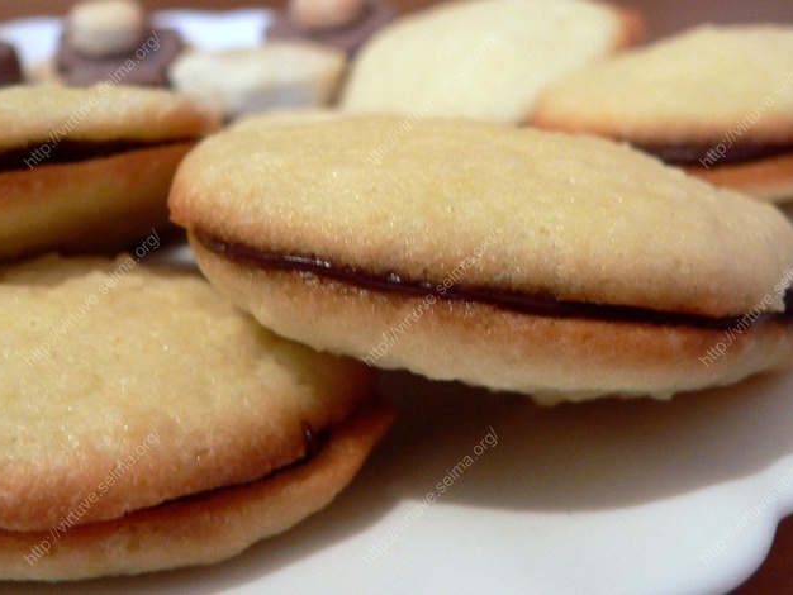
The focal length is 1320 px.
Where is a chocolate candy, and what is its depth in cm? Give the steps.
Pixel: (124, 63)
Edges: (58, 71), (183, 48)
Size in the image = sqrt((183 - 58)^2 + (71 - 48)^2) = 127 px
Actual size: about 2.3 cm
Distance = focal length * actual size / size in the image = 1320 * 2.3 / 127 = 23.9 cm
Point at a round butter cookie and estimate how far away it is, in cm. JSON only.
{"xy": [494, 253], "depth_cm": 12.1}
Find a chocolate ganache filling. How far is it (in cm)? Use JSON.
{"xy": [499, 298], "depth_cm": 12.1}
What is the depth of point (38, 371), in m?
0.127
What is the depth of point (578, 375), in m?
0.123
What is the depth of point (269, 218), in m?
0.126
